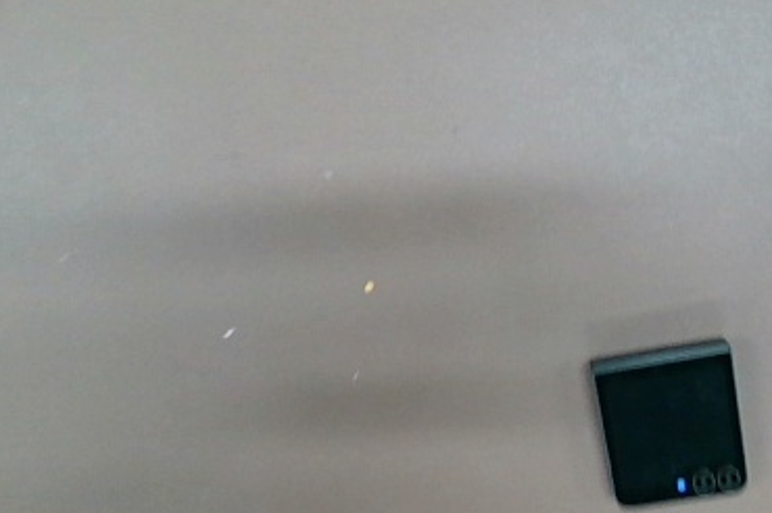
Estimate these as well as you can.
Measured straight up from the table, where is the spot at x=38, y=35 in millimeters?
0
